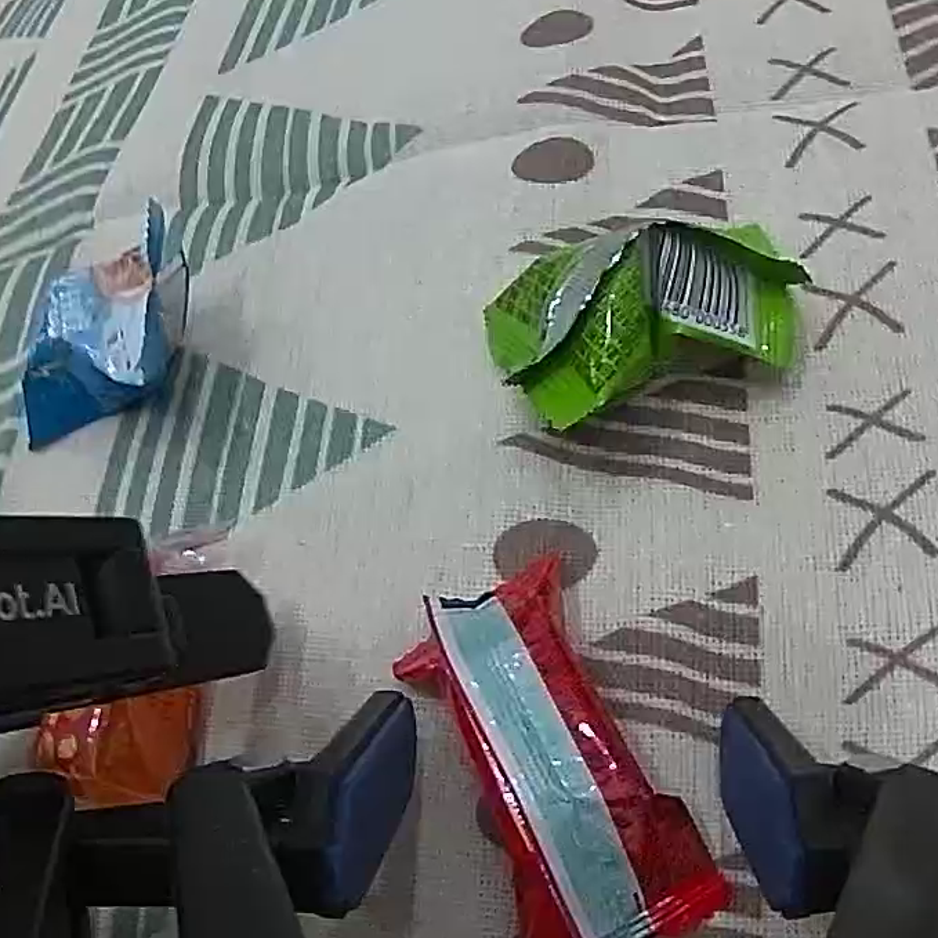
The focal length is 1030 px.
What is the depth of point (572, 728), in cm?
14.4
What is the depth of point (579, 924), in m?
0.135
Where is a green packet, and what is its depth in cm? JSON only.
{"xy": [596, 317], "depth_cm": 17.6}
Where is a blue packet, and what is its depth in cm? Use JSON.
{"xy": [105, 341], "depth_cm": 20.2}
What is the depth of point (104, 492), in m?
0.214
